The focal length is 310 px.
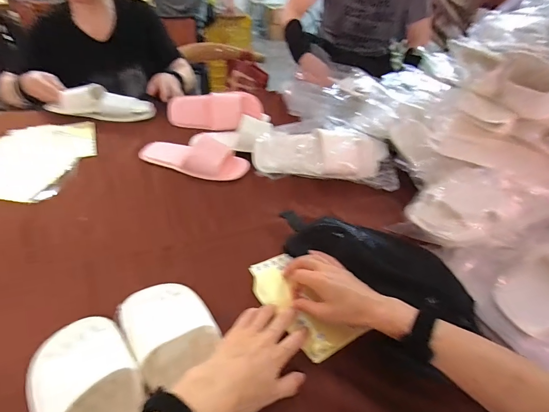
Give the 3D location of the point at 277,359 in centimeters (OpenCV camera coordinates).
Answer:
(0.4, 17.6, 35.5)

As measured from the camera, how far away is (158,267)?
474 mm

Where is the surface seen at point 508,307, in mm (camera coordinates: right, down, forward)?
(348, 152, 460)

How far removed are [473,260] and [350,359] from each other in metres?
0.25

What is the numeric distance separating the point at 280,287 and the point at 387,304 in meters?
0.16

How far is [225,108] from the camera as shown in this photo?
78.3 cm

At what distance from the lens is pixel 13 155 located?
0.64 metres

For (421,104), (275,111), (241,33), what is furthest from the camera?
(241,33)

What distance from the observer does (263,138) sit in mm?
700

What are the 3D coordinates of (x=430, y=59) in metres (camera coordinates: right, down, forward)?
(0.426, -0.400, 0.846)

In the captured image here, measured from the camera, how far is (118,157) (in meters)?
0.69

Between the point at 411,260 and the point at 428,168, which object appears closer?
the point at 411,260

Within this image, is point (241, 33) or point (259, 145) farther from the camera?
point (241, 33)

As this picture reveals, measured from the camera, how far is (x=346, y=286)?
0.39 metres

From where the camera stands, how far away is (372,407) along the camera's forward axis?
0.36 meters

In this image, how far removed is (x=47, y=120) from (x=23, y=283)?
1.619ft

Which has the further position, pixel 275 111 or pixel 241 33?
pixel 241 33

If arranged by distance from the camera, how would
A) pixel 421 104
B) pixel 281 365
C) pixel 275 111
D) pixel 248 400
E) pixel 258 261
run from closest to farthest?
pixel 248 400
pixel 281 365
pixel 258 261
pixel 421 104
pixel 275 111

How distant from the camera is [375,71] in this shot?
4.352 feet

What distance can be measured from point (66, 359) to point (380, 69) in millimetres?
1406

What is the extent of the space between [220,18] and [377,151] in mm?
2145

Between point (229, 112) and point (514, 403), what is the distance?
73.3cm

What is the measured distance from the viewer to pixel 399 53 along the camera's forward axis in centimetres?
125.9
